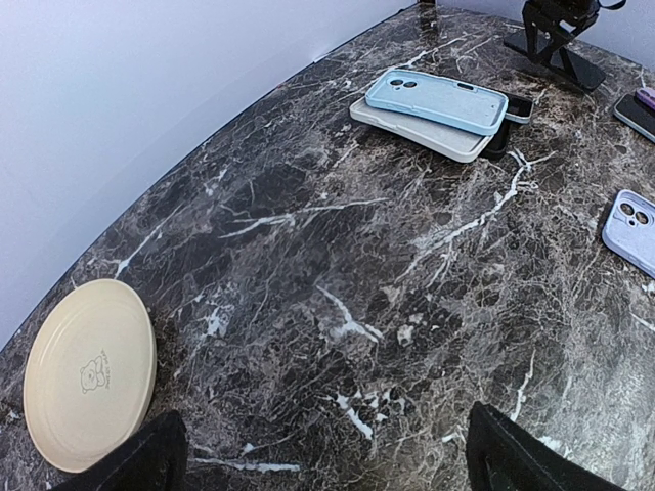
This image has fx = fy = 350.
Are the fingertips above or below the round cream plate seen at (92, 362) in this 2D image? below
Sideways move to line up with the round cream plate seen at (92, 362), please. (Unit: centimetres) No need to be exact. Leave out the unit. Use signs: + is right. -23
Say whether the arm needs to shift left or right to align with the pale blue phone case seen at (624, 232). right
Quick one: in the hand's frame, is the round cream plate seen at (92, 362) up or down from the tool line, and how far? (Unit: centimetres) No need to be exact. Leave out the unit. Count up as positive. -14
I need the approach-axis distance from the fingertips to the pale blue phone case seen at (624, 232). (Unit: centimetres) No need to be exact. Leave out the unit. 16
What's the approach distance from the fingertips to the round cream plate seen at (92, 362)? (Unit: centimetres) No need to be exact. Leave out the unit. 16
